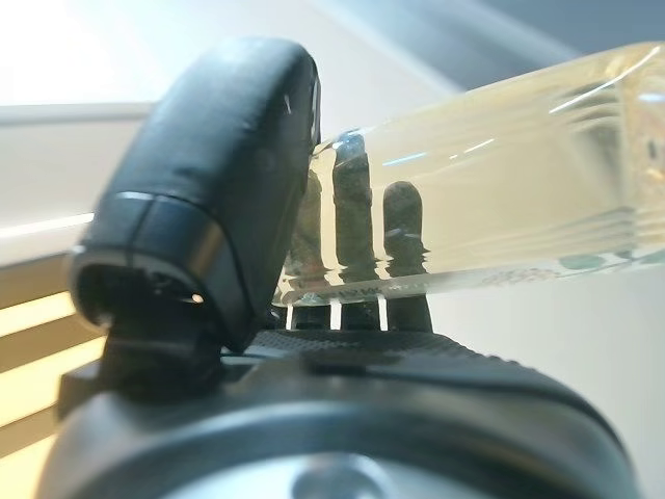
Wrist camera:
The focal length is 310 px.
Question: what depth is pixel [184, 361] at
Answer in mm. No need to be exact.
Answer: The camera is 50 millimeters from pixel [184, 361].

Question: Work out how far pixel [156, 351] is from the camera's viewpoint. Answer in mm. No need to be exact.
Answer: Its depth is about 51 millimeters.

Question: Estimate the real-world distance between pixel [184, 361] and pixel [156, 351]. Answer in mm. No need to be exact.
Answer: ~5 millimeters

